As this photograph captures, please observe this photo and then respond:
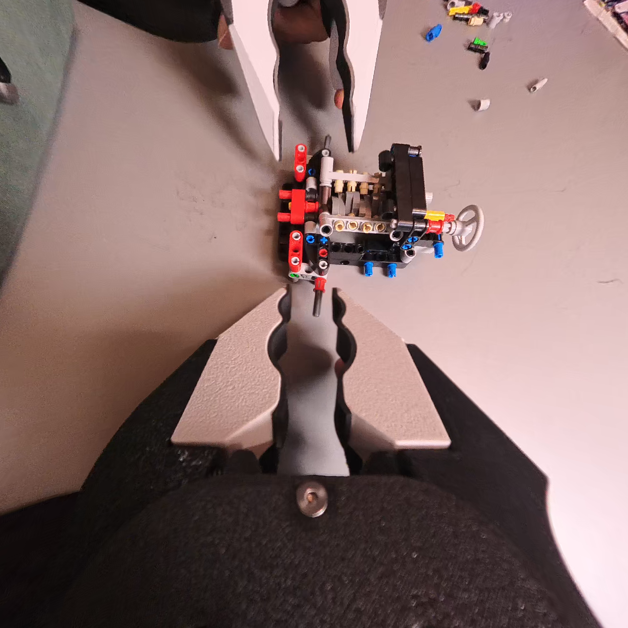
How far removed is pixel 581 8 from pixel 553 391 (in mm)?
387

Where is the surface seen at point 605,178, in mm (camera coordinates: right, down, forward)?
(231, -107, 209)

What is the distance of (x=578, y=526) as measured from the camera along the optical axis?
14.5 cm

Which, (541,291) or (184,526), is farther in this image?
(541,291)

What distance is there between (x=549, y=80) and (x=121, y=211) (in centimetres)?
37.5

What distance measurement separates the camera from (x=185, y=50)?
22.6 centimetres

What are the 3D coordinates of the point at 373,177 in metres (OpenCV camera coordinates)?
(0.036, -0.082, 0.157)

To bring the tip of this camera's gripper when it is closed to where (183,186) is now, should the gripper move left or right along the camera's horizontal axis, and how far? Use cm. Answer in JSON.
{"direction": "left", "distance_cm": 9.5}

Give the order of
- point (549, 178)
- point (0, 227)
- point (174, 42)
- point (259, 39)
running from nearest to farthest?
1. point (259, 39)
2. point (0, 227)
3. point (549, 178)
4. point (174, 42)

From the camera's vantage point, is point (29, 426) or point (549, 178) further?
point (549, 178)

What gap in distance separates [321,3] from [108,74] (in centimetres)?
17.8

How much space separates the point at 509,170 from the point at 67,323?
1.083 feet

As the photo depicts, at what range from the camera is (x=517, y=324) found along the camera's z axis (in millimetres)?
174

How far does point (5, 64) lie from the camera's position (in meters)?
0.163

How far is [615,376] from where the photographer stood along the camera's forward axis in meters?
0.168

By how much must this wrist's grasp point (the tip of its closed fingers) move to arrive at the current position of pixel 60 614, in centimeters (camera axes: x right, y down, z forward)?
(-3.7, 5.8, -11.5)

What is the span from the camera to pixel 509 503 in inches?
2.07

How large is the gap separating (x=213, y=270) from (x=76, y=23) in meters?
0.268

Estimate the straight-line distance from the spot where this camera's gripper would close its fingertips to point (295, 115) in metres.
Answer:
0.158

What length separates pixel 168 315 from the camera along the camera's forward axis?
166 mm

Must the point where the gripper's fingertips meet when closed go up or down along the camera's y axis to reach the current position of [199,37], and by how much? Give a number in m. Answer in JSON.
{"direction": "up", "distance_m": 0.223}

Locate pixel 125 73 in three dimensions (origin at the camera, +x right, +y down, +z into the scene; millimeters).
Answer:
(-155, -197, 216)

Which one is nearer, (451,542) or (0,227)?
(451,542)

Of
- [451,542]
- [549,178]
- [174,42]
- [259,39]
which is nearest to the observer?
[451,542]

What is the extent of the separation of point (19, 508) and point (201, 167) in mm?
228

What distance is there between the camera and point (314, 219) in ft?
0.519

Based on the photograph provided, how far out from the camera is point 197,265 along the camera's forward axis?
17.5 cm
